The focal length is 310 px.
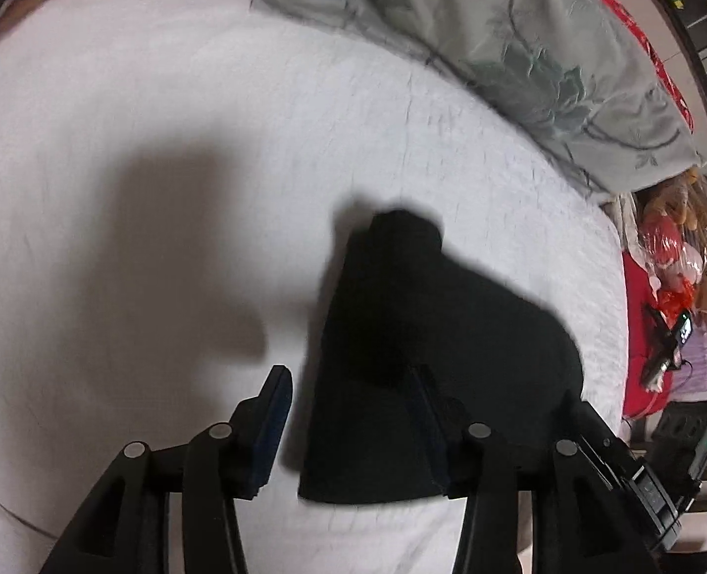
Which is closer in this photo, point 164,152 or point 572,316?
point 164,152

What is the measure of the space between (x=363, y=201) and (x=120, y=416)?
0.643ft

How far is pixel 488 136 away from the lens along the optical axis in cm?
29.1

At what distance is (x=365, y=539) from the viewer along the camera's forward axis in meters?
0.156

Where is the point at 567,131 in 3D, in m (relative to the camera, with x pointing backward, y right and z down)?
(-0.302, 0.293, -0.215)

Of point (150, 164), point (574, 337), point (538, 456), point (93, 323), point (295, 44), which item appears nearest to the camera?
point (538, 456)

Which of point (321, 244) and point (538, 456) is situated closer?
point (538, 456)

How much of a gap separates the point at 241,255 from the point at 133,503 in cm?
13.4

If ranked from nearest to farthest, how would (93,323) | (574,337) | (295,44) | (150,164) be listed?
(93,323) → (150,164) → (295,44) → (574,337)

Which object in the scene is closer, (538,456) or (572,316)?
(538,456)

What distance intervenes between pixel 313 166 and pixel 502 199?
0.191m

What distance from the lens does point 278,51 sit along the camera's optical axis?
204mm

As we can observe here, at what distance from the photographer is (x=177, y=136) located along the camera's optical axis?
15.5 centimetres

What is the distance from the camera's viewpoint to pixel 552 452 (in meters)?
0.062

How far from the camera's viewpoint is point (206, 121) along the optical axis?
16.5 centimetres

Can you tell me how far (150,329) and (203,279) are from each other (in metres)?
0.039

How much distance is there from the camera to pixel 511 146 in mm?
312

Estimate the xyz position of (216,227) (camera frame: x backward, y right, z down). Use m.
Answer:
(-0.155, -0.076, -0.033)

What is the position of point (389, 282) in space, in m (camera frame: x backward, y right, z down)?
(-0.168, 0.020, -0.003)

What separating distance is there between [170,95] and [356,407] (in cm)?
24.0

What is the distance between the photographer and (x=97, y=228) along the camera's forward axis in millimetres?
125

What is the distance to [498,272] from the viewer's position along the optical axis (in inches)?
9.49

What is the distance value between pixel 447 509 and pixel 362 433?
0.126 meters
